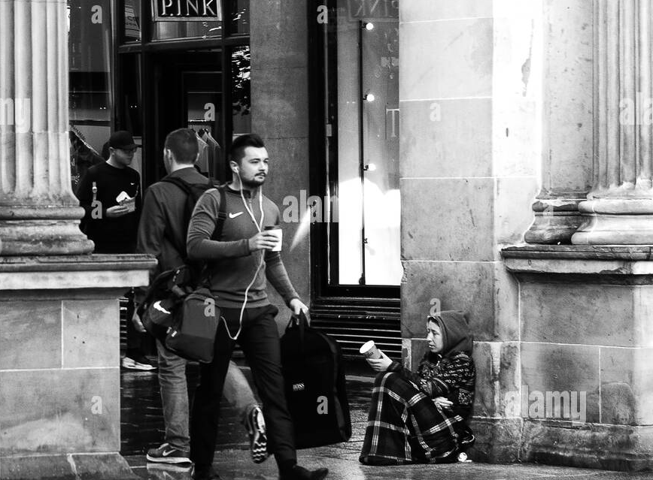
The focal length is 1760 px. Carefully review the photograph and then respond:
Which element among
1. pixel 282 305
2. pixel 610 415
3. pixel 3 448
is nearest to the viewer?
pixel 3 448

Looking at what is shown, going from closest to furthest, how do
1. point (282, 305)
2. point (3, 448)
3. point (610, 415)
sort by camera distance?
1. point (3, 448)
2. point (610, 415)
3. point (282, 305)

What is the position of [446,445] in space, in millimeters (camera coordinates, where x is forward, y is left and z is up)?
(11903, -812, -1396)

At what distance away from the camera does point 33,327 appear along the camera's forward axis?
9.82 m

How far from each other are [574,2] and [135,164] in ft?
32.0

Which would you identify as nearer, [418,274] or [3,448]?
[3,448]

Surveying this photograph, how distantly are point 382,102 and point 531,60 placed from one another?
6.01m

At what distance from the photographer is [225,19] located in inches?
780

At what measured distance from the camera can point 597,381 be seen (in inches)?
460

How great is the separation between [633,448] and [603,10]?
301 cm

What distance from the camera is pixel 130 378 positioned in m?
16.7

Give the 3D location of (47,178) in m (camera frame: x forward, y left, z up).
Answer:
(10.15, 1.61, 0.36)

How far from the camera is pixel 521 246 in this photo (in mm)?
11971

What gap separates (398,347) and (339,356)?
20.6 ft

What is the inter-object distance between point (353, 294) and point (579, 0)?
250 inches

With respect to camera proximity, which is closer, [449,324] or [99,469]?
[99,469]

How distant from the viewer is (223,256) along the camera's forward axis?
1019 centimetres

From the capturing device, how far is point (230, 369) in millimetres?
11082

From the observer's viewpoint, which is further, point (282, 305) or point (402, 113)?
point (282, 305)

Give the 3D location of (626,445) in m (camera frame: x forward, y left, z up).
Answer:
(11.50, -1.96, -1.34)

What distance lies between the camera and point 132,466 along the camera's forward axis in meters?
11.3

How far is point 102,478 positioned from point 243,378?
5.00ft

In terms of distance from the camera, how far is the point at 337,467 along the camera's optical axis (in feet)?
38.1
